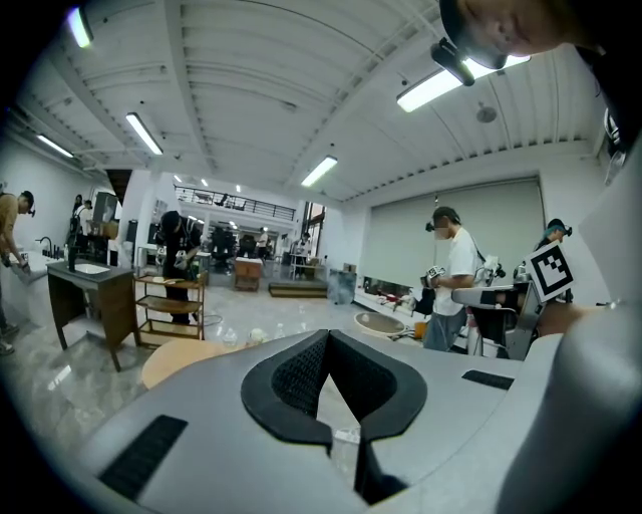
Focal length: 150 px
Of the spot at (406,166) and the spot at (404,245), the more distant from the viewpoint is the spot at (404,245).
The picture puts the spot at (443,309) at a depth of 0.9 m.
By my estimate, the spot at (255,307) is 2.5 m from the camera.
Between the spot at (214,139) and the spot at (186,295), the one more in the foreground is the spot at (186,295).
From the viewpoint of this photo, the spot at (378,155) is 2.1 m away.
